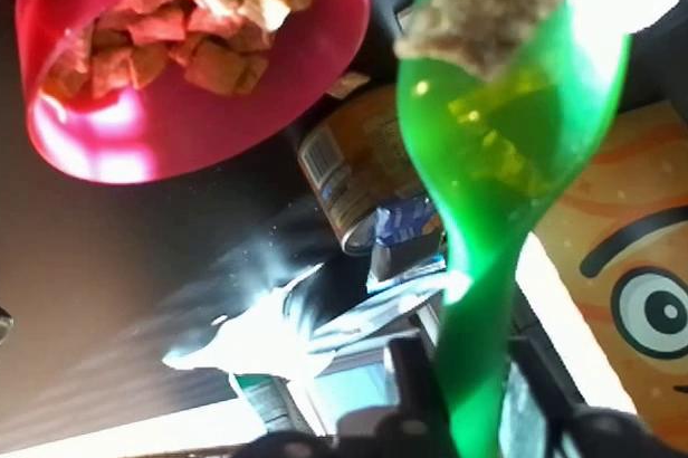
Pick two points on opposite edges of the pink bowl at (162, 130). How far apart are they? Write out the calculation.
Physical span ~ 12.1 cm
Opposite edges: (17, 34), (363, 34)
Span in the image = 363 - 17 = 346 px
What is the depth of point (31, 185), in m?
0.375
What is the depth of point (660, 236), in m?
0.620
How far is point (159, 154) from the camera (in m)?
0.323
